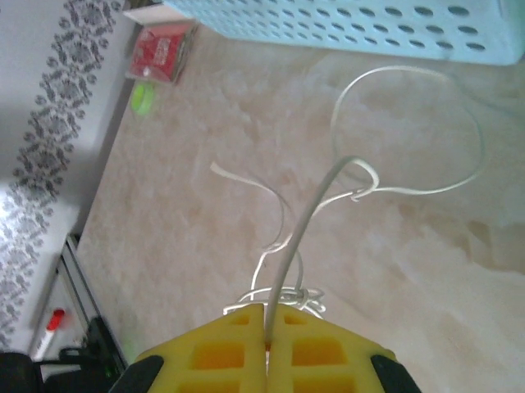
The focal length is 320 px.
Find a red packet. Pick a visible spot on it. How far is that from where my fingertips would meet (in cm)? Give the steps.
Where the fingertips would meet: at (264, 321), depth ≈ 9.3 cm
Red packet: at (162, 45), depth ≈ 43.1 cm
Forward = object depth - fingertip depth = 43.1 - 9.3 = 33.8 cm
Right of the fingertips ≈ -13.5 cm
Down from the fingertips ≈ -24.3 cm
Distance = √(forward² + right² + down²) = √(33.8² + (-13.5)² + (-24.3)²) = 43.8 cm
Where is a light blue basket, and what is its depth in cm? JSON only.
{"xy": [460, 30], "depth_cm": 14.4}
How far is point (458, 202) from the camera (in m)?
0.167
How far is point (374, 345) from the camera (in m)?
0.067
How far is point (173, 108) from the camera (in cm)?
39.6
